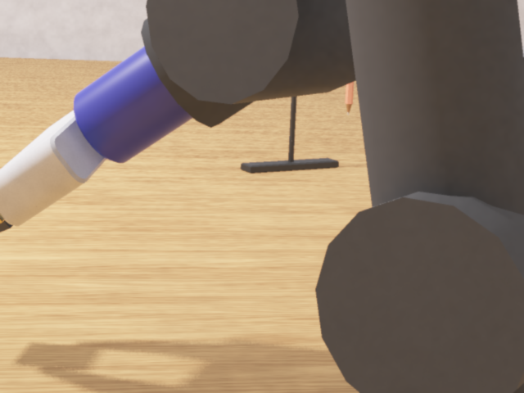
| front-most of the spot at pixel (133, 284), the spot at pixel (26, 78) | the spot at pixel (133, 284) |
| the spot at pixel (353, 311) z-depth | 441 millimeters |
| the spot at pixel (503, 123) observed depth | 429 millimeters |
| sensor-to-spot at pixel (280, 29) distance | 515 millimeters |
| depth reading for the spot at pixel (469, 336) | 411 millimeters |
| the spot at pixel (319, 295) camera range | 450 millimeters |
